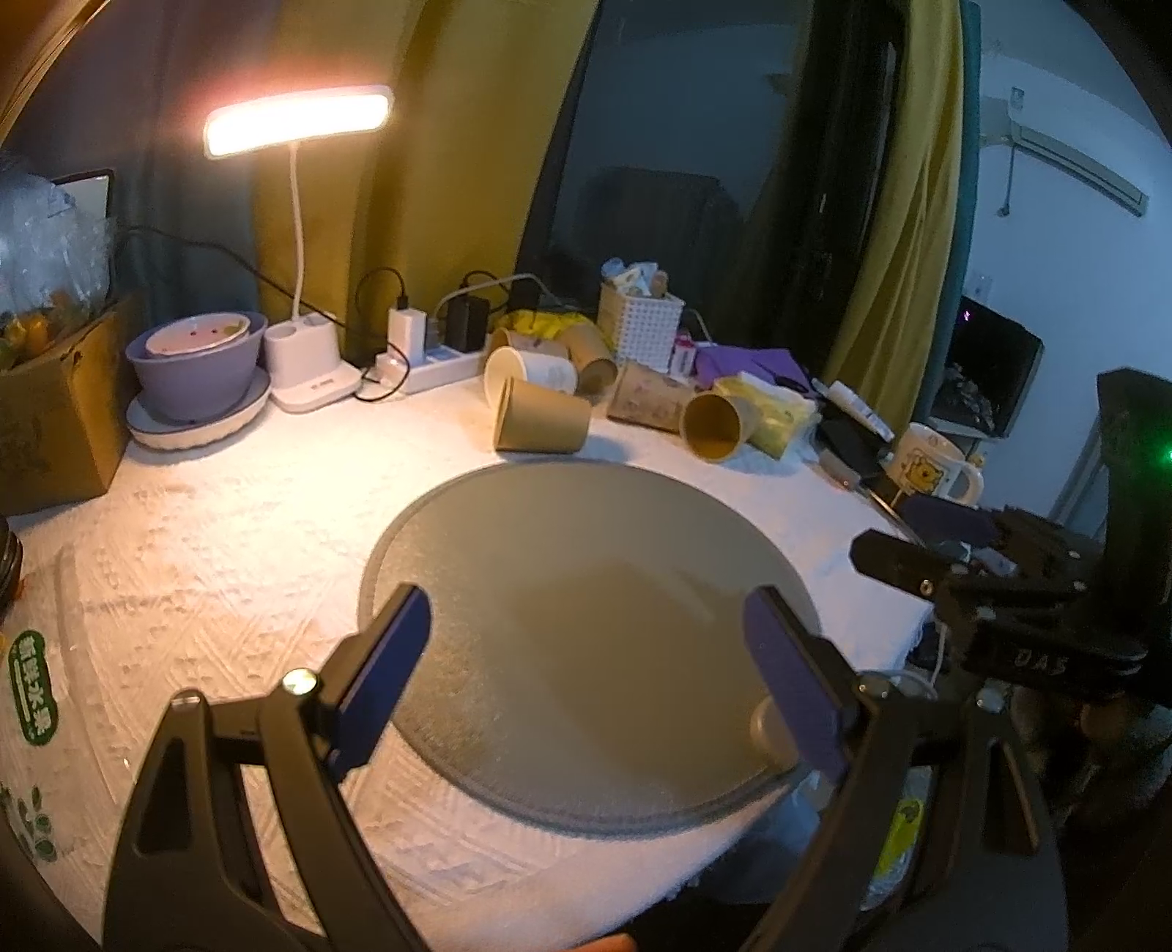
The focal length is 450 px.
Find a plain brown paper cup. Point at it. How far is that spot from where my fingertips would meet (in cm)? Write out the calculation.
Where the fingertips would meet: pixel (583, 591), depth ≈ 13.1 cm
Plain brown paper cup: pixel (535, 418), depth ≈ 39.0 cm
Ahead = object depth - fingertip depth = 39.0 - 13.1 = 25.9 cm
Right of the fingertips ≈ -4.3 cm
Down from the fingertips ≈ -8.4 cm
Straight-line distance = √(ahead² + right² + down²) = √(25.9² + (-4.3)² + (-8.4)²) = 27.6 cm
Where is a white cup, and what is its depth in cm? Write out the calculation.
Position in the image: (551, 371)
Opposite edges: (484, 379), (573, 365)
Span in the image = √((573 - 484)² + (379 - 365)²) = 90 px
Real span ≈ 10.0 cm
Depth = focal length × real span / span in the image = 450 × 10.0 / 90 = 50.0 cm
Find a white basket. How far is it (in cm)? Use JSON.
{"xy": [641, 329], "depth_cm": 61.6}
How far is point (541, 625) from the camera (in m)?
0.257
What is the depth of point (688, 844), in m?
0.155
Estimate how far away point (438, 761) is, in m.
0.173
